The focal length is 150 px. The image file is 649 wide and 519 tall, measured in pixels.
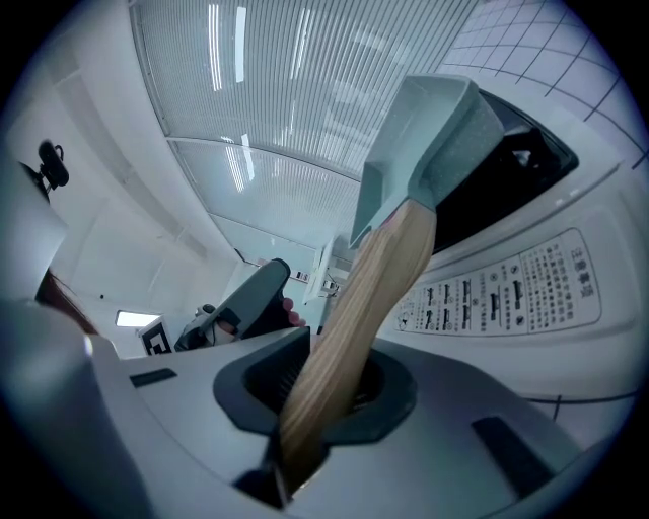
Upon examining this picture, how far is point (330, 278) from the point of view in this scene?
4.905 ft

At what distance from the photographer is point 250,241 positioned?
2173 millimetres

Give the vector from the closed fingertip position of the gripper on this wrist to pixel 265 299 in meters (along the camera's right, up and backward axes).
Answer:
(-0.047, 0.013, -0.027)

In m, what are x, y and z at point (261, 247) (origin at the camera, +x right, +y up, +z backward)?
(-0.971, 0.130, -2.279)

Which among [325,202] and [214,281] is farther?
[214,281]

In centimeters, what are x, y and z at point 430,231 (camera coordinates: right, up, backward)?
(5.5, 1.3, -7.0)

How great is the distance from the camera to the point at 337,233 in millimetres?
1423

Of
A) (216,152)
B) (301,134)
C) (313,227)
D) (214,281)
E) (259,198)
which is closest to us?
(301,134)

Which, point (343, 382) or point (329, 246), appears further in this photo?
point (329, 246)

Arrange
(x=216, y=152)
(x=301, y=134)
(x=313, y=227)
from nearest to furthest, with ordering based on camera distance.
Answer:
(x=301, y=134)
(x=216, y=152)
(x=313, y=227)

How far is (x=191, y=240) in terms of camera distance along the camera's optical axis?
2.670m

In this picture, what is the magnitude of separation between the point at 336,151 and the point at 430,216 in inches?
33.52

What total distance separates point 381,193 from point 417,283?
0.133 meters

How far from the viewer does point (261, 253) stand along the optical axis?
2.551 meters

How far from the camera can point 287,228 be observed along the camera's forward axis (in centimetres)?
157.4

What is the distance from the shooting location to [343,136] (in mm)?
640

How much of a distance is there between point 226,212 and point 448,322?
2005 mm

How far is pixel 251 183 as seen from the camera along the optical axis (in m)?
1.093

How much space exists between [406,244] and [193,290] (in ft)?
14.006

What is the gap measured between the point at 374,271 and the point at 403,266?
0.050 feet

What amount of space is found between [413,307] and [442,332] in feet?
0.120

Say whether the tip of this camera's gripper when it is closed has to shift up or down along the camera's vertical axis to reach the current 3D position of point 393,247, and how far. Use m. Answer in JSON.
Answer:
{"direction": "up", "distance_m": 0.057}

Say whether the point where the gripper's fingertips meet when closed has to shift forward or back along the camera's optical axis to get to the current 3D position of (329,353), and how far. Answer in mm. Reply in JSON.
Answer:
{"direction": "back", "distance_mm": 45}

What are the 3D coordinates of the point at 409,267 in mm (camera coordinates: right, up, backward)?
(41, -5, -68)

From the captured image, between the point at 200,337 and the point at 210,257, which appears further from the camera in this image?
the point at 210,257

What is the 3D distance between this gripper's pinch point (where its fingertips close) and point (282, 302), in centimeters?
6.7

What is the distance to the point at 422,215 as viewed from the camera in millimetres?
70
